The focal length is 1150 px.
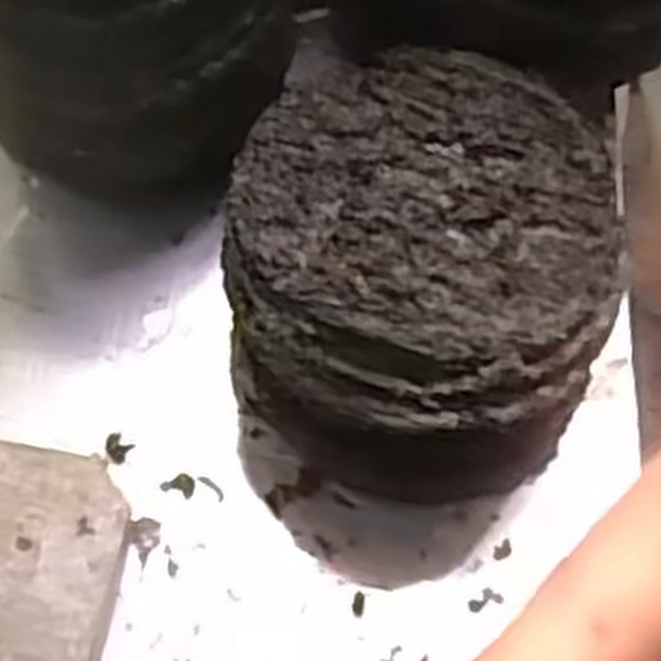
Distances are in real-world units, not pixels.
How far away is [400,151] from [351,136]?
0.090 ft

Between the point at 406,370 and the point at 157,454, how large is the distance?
0.574ft

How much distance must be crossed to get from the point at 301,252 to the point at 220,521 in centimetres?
16.1

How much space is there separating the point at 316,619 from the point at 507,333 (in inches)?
7.08

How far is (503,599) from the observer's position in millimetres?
620

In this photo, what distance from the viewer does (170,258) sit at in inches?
28.46

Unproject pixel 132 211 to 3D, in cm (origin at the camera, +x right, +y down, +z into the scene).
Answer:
(-12.9, -7.8, 73.5)

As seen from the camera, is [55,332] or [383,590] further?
[55,332]

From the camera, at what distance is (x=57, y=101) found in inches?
25.94

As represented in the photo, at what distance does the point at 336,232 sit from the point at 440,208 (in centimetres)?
5.6

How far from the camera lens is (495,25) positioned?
70.9cm

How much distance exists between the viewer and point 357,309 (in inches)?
22.23

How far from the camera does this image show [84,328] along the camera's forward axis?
701 millimetres

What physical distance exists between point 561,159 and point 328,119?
124 mm

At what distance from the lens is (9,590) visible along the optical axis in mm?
580

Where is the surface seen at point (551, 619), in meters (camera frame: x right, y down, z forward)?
(0.062, 0.081, 0.348)

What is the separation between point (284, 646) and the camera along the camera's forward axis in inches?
23.91

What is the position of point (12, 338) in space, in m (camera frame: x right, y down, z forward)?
(-0.195, 0.005, 0.692)

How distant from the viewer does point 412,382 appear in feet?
1.838
